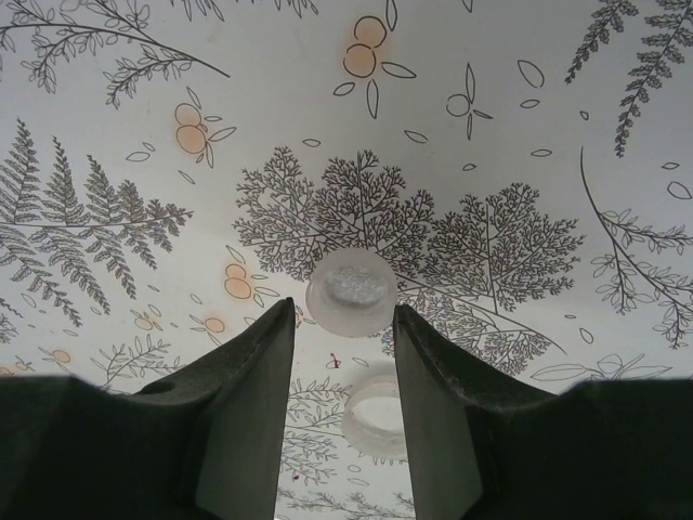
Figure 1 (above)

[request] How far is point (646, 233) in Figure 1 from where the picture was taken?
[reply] 13.7cm
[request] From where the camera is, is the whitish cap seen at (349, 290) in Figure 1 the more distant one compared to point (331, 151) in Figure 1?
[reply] yes
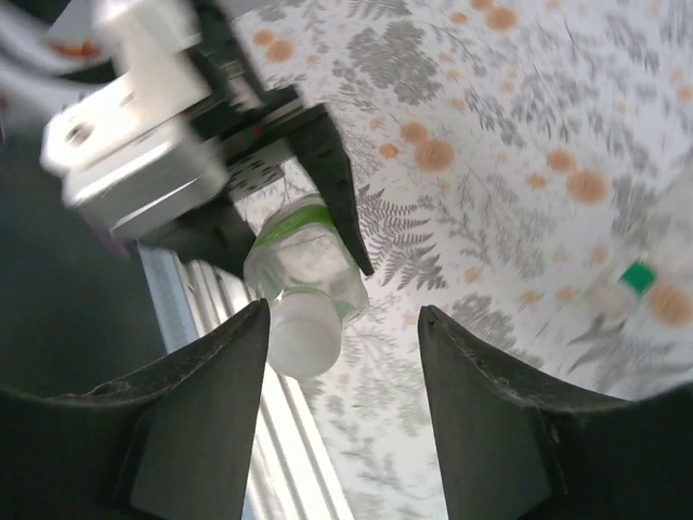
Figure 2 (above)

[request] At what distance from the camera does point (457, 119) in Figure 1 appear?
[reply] 12.7cm
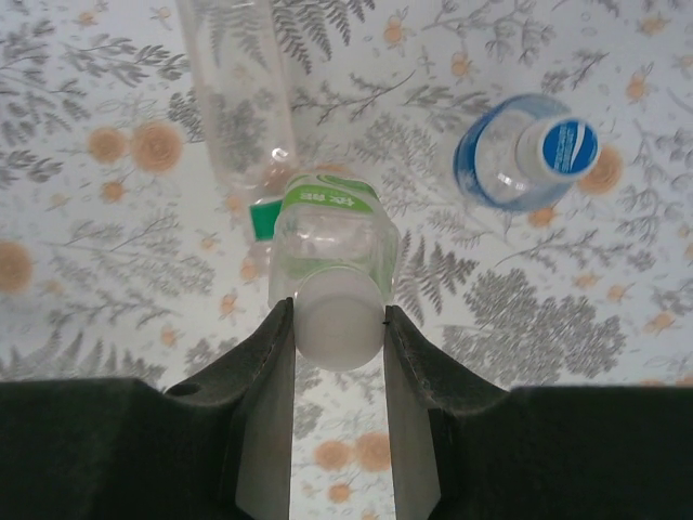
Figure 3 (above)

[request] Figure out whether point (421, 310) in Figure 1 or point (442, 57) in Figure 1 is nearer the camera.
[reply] point (442, 57) in Figure 1
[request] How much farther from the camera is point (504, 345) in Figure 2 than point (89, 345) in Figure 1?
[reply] 23.2cm
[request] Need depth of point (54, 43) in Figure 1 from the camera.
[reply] 13.2cm
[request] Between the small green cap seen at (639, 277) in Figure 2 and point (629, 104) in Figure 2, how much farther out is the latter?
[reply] 10.1cm
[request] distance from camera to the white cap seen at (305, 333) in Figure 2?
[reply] 16.8cm
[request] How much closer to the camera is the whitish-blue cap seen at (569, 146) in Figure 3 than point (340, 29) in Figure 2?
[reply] 41.6cm
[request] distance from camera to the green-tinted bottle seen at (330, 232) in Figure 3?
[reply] 17.2cm
